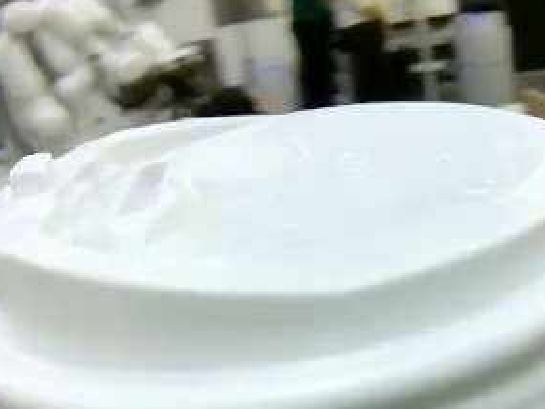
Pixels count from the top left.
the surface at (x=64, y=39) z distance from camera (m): 2.10
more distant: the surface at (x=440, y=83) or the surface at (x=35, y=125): surface at (x=440, y=83)
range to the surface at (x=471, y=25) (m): 4.51
